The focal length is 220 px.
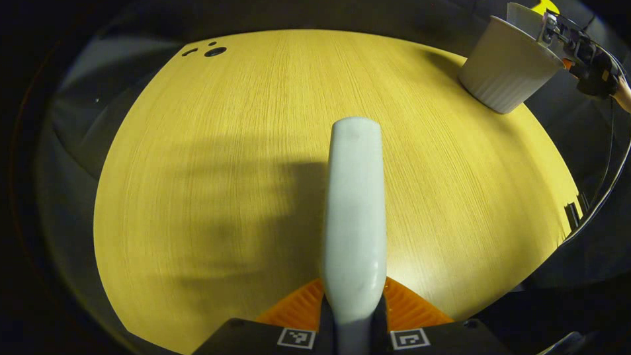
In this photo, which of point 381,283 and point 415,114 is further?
point 415,114

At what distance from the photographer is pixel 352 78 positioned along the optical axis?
0.327 meters

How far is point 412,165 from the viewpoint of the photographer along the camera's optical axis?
0.248 m

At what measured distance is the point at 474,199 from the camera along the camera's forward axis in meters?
0.228

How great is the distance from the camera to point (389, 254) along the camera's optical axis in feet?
0.636

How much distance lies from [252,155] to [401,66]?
0.372 m

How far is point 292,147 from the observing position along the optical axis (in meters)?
0.250

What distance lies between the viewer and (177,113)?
27.4 cm

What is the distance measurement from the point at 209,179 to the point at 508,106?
590 millimetres

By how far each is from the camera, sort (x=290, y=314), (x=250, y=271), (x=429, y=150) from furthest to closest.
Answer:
(x=429, y=150) → (x=250, y=271) → (x=290, y=314)

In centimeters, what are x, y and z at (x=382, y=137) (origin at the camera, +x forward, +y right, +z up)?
(26.6, 8.8, 6.2)

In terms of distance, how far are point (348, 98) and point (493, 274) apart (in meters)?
0.359

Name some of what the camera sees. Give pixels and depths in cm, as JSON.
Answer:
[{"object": "garbage bin", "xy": [506, 69], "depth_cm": 23.5}, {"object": "broom", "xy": [354, 204], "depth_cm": 11.3}]

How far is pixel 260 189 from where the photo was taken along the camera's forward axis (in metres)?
0.223

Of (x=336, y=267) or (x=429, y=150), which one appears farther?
(x=429, y=150)

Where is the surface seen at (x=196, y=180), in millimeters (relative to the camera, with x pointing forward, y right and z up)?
(224, -143, -3)

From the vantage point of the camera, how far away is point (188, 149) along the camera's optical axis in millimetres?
244

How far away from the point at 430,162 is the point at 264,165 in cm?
21.2
